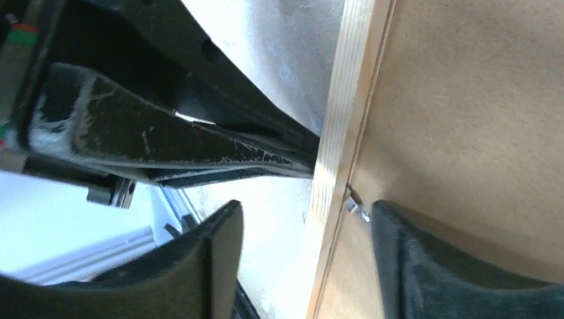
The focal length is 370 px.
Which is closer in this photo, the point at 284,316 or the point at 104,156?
the point at 104,156

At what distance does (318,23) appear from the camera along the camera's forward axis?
6.50 inches

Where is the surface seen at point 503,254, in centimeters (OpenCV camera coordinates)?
(6.9, 3.0, 10.7)

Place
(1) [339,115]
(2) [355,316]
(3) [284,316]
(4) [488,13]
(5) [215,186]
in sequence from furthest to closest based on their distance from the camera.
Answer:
(5) [215,186], (3) [284,316], (2) [355,316], (1) [339,115], (4) [488,13]

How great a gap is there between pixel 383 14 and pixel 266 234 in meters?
0.199

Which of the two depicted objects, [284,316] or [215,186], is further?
[215,186]

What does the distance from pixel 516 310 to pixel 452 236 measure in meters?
0.084

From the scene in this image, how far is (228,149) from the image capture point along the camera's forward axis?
0.139m

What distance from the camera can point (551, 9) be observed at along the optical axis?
8.2cm

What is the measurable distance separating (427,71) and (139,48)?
0.091 m

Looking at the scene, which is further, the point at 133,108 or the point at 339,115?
the point at 339,115

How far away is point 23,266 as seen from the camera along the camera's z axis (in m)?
0.606

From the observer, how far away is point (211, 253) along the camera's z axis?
10.3 centimetres

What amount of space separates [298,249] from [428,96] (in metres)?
0.156

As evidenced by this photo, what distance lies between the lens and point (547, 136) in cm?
9.0

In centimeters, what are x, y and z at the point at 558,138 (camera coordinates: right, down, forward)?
(7.1, -0.5, 8.8)

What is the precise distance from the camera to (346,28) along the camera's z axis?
0.418 ft

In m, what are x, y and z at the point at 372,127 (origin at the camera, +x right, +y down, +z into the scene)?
(0.036, -0.012, 0.142)

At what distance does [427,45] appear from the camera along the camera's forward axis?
112mm

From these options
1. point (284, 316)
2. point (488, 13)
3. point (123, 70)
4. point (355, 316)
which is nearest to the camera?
point (488, 13)

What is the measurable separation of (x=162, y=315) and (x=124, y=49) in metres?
0.083

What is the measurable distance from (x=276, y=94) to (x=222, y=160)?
0.086m

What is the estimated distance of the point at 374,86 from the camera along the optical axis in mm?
135
